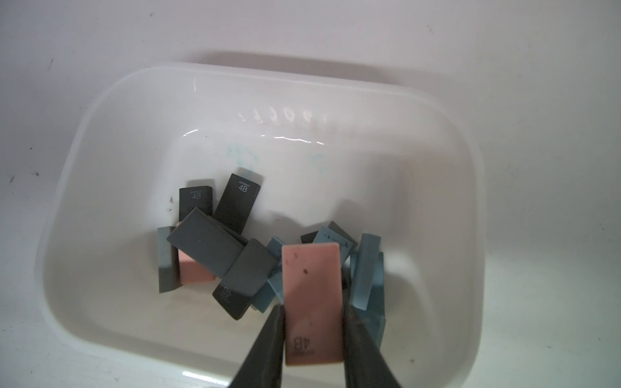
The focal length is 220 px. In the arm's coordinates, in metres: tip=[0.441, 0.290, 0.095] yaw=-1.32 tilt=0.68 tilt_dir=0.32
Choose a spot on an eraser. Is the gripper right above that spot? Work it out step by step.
Eraser: pixel (310, 275)
Going straight down, the gripper lands at: (313, 315)
Gap right in the image ≈ 0.000 m
Gap up in the image ≈ 0.016 m
Image right, in the arm's axes = (cos(yaw), sin(yaw)) = (cos(-1.32), sin(-1.32)) = (0.248, -0.969)
Image up, in the arm's axes = (-sin(yaw), cos(yaw)) = (0.969, 0.248)
Move = gap right × image right + gap up × image up = 0.000 × (0.248, -0.969) + 0.016 × (0.969, 0.248) = (0.016, 0.004) m
Goal = tip + move = (0.441, 0.290) + (0.016, 0.004) = (0.457, 0.294) m
Distance to move = √(0.016² + 0.004²) = 0.016 m
Lined up (within 0.02 m)? 0.016 < 0.02, so yes
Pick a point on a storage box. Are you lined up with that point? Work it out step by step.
Storage box: pixel (110, 141)
Going straight down, the gripper lands at: (313, 315)
Gap right in the image ≈ -0.143 m
Gap up in the image ≈ 0.092 m
Image right, in the arm's axes = (cos(yaw), sin(yaw)) = (cos(-1.32), sin(-1.32)) = (0.248, -0.969)
Image up, in the arm's axes = (-sin(yaw), cos(yaw)) = (0.969, 0.248)
Move = gap right × image right + gap up × image up = -0.143 × (0.248, -0.969) + 0.092 × (0.969, 0.248) = (0.054, 0.161) m
Goal = tip + move = (0.441, 0.290) + (0.054, 0.161) = (0.495, 0.451) m
Distance to move = √(0.054² + 0.161²) = 0.170 m
Lined up (within 0.02 m)? 0.170 ≥ 0.02, so no
